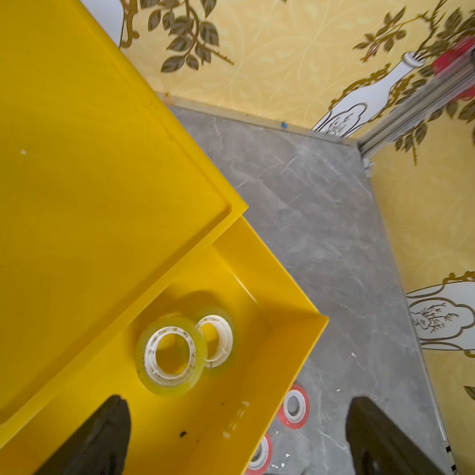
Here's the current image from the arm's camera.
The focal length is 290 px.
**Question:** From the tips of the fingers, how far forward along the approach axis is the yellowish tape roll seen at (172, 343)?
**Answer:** 0.096 meters ahead.

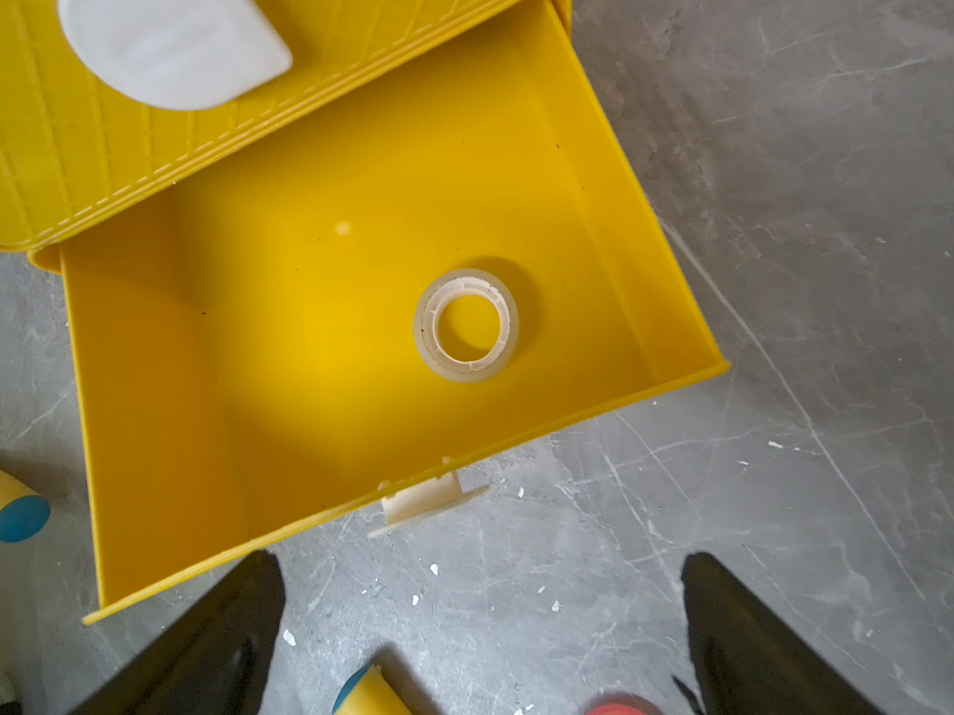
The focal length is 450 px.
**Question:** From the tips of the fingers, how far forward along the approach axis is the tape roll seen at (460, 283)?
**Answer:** 0.103 meters ahead.

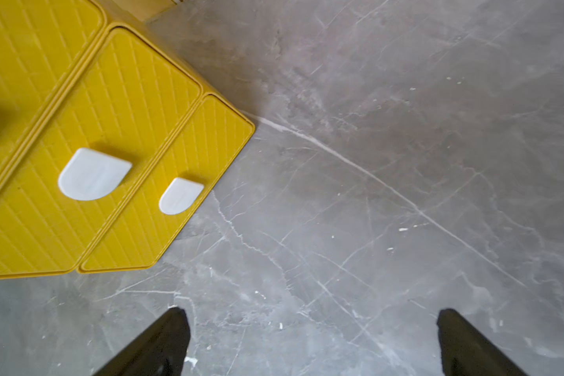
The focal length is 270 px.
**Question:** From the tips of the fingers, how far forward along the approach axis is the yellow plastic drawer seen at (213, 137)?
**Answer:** 0.169 meters ahead.

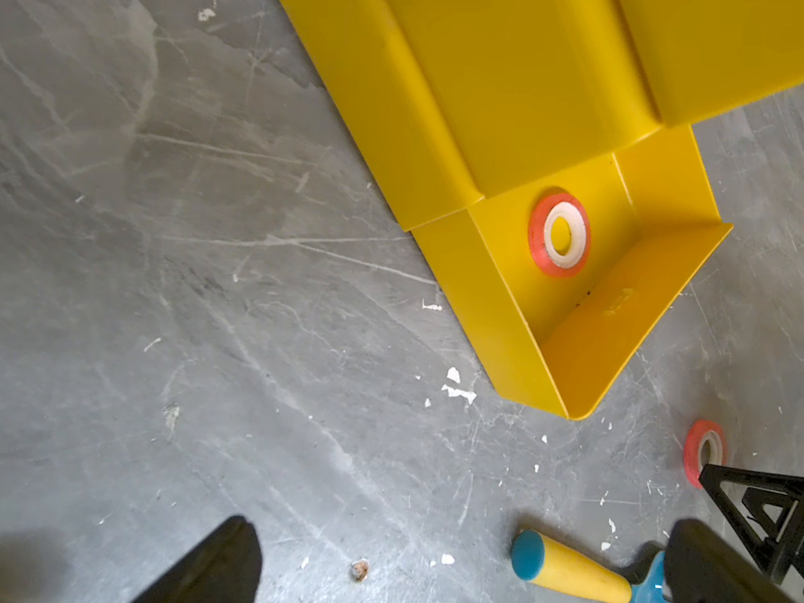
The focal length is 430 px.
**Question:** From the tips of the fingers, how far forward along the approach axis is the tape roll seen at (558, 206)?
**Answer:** 0.219 meters ahead.

